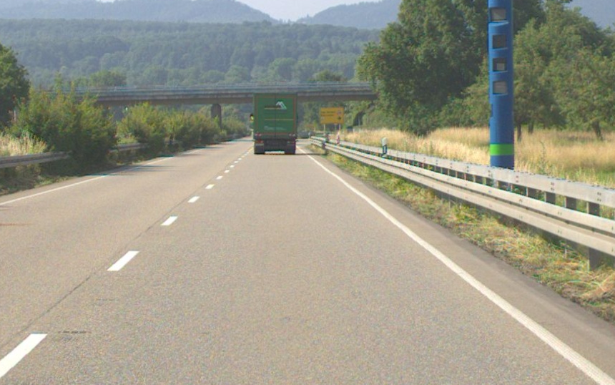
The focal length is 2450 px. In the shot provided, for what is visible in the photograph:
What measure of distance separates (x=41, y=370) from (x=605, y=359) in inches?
151

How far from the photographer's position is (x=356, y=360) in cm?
1616

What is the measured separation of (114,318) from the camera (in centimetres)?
1945

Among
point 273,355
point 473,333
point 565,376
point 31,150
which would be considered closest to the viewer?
point 565,376

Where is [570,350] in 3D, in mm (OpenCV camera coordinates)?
(1823, 1085, 17041)

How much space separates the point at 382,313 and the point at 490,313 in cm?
99

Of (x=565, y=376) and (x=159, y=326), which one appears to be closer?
(x=565, y=376)

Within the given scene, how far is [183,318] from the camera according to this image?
1944 centimetres

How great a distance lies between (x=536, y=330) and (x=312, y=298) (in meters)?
3.68

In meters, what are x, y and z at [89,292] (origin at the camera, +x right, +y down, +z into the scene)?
(-1.99, 0.90, 22.36)

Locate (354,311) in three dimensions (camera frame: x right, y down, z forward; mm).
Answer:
(390, 979, 20302)

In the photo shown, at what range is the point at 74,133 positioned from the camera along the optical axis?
79157 millimetres

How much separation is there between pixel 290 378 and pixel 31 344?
9.33 ft

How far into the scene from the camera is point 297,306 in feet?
68.1

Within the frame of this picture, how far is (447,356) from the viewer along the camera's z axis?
16.3 m

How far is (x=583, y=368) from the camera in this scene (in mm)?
15716

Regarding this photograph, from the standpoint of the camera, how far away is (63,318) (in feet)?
63.8

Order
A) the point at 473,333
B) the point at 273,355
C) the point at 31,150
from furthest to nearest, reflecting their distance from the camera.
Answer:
the point at 31,150
the point at 473,333
the point at 273,355

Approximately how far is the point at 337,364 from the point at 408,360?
0.64 metres

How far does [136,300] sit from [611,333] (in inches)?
188

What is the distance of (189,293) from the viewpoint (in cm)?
2243

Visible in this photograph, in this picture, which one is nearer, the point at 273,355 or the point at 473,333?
the point at 273,355
